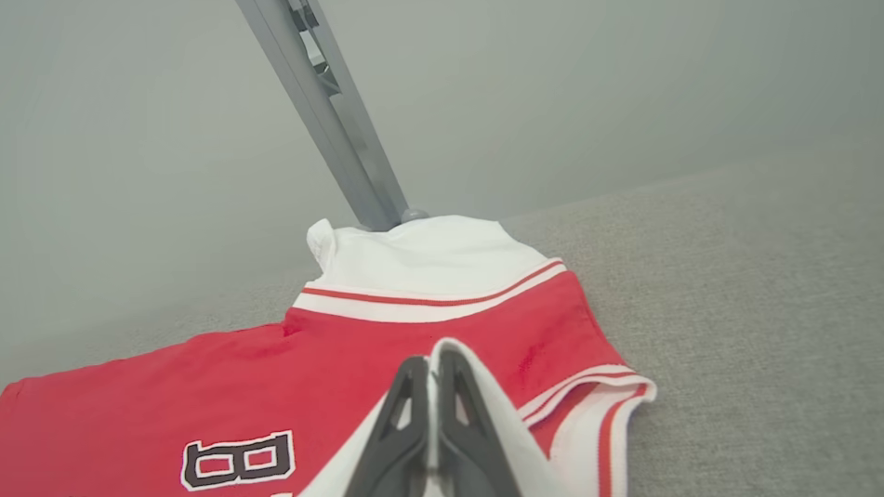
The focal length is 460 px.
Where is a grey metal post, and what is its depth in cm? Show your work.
Position in the image: (317, 86)
Edge pixels: (290, 98), (346, 67)
Apparent size = √((346 − 290)² + (98 − 67)²) = 64 px
Actual size ≈ 7.5 cm
Depth = focal length × actual size ÷ apparent size = 460 × 7.5 ÷ 64 = 53.9 cm
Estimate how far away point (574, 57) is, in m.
0.467
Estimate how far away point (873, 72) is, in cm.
42.9
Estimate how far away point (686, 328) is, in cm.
19.5
